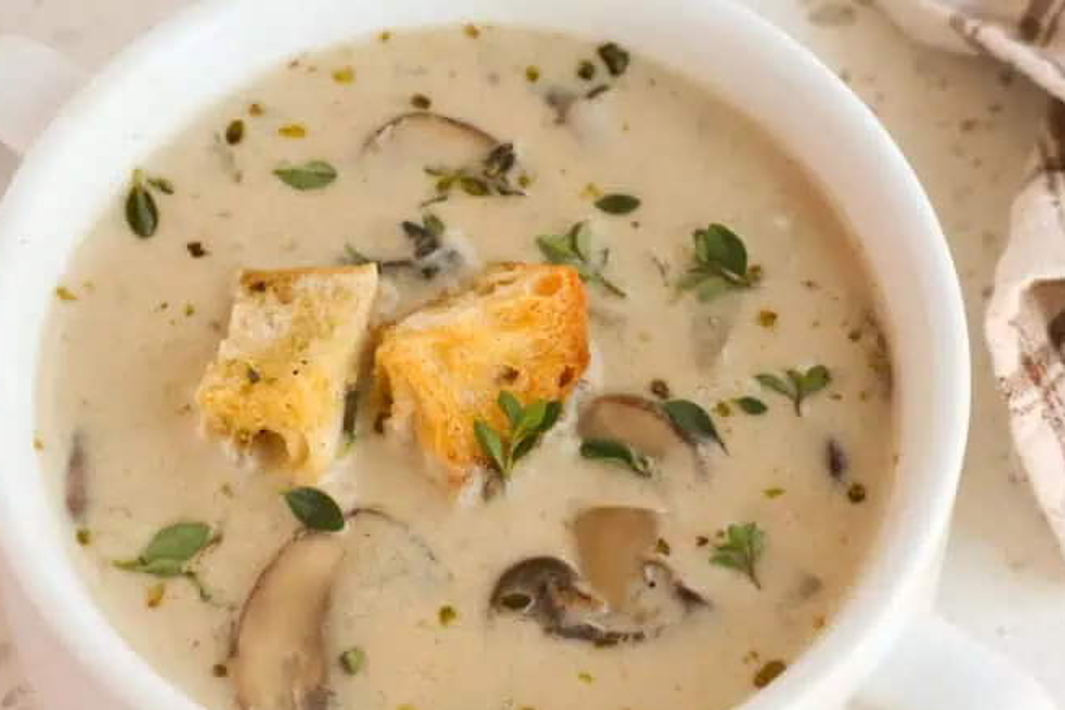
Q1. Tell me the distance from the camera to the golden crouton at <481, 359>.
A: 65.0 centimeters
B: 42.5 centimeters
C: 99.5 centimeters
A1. B

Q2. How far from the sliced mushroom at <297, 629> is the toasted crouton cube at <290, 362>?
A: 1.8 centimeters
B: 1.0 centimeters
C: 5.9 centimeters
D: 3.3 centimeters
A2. D

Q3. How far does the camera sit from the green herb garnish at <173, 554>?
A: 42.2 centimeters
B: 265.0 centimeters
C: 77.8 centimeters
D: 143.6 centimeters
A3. A

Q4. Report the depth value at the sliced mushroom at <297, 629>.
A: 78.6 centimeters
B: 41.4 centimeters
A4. B

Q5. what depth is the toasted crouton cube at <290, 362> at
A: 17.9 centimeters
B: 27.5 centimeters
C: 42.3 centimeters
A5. C

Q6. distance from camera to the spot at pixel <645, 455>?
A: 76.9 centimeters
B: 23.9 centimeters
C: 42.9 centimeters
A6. C

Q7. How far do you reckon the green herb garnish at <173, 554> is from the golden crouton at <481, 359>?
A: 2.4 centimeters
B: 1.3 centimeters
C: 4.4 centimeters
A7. C

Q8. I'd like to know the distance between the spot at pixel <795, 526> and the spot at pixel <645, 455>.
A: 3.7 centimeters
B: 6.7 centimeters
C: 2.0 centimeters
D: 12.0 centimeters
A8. C

